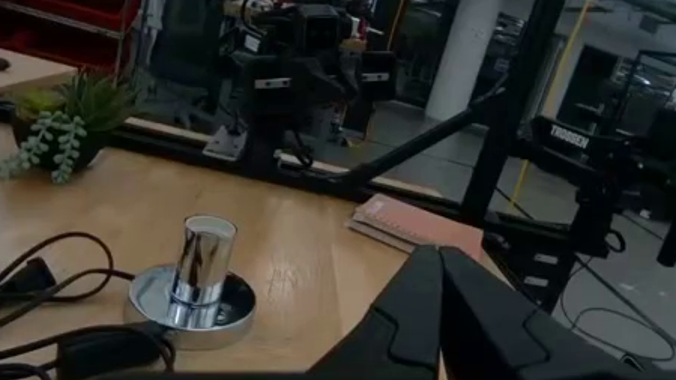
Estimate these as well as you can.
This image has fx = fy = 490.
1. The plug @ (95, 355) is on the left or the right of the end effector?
left
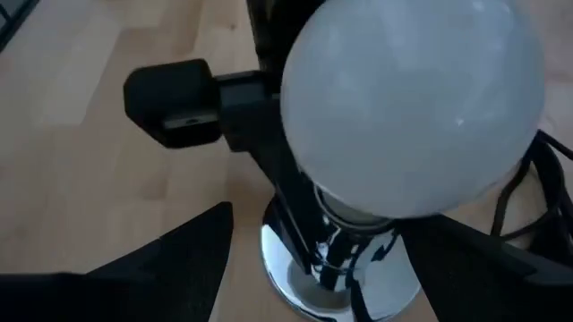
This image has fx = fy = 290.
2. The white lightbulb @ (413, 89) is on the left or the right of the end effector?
right
